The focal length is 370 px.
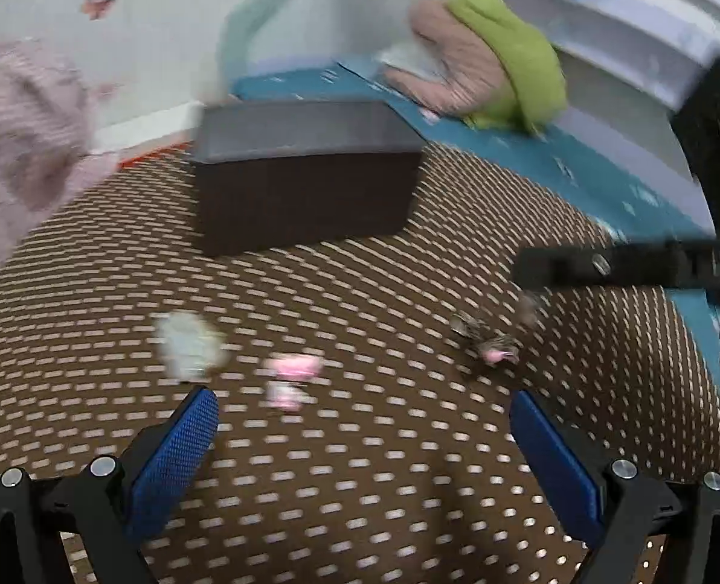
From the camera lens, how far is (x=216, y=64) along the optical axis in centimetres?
119.5

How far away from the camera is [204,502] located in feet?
0.410

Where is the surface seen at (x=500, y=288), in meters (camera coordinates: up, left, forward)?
(0.002, -0.093, 0.234)

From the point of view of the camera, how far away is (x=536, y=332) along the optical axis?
210mm

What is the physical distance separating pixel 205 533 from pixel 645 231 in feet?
4.214

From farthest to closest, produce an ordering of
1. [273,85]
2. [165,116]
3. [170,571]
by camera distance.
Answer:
[273,85], [165,116], [170,571]

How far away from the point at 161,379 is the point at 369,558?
125 mm

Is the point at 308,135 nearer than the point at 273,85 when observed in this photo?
Yes

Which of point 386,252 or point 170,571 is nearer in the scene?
point 170,571

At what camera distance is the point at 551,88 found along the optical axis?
3.638 feet

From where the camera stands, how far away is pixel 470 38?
1.053 meters

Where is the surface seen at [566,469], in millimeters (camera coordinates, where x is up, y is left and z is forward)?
(-42, -49, 71)

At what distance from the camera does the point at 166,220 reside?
241 millimetres

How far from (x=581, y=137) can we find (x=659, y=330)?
155.4 centimetres

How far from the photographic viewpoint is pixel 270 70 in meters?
1.347

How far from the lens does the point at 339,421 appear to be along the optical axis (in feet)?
0.527

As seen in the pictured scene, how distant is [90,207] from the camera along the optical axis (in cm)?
24.3

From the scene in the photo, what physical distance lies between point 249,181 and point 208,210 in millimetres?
29

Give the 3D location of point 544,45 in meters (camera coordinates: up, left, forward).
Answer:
(0.947, -0.709, 1.063)

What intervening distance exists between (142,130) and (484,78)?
3.938 ft

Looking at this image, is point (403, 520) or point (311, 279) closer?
point (403, 520)

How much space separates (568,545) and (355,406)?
0.126 metres

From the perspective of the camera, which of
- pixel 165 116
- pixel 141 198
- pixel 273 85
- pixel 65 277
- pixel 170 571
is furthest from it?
pixel 273 85
